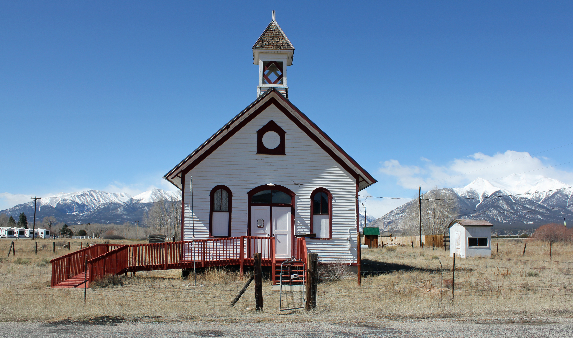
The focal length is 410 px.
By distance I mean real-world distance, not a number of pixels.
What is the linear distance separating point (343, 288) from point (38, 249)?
1314 inches

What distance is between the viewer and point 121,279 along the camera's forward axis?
15445 mm

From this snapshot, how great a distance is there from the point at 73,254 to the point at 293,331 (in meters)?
11.2

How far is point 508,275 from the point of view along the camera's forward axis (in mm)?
17516

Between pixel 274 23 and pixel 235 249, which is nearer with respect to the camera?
pixel 235 249

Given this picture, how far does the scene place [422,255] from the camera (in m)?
33.1

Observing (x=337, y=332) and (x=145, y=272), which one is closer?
(x=337, y=332)

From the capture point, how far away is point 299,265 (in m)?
15.7

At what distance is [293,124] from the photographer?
1856cm

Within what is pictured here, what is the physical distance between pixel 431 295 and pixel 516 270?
10.3m

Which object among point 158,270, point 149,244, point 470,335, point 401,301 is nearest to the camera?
point 470,335

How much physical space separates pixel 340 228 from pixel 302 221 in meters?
1.73

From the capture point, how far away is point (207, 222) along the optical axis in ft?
57.9

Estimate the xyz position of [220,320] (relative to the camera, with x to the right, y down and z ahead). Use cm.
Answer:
(-141, 323, 880)

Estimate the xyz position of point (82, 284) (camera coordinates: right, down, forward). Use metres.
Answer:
(-7.21, 4.07, 14.55)

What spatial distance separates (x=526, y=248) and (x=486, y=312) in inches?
1384

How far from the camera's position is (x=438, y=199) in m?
69.9

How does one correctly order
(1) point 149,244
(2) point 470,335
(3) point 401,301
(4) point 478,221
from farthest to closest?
(4) point 478,221 > (1) point 149,244 > (3) point 401,301 > (2) point 470,335

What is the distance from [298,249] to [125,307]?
8183 mm

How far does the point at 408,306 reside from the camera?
33.5ft

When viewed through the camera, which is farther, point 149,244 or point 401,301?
point 149,244

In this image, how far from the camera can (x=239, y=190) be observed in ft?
59.1

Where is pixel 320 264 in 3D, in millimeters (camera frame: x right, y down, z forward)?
(1437, 3999, 17281)
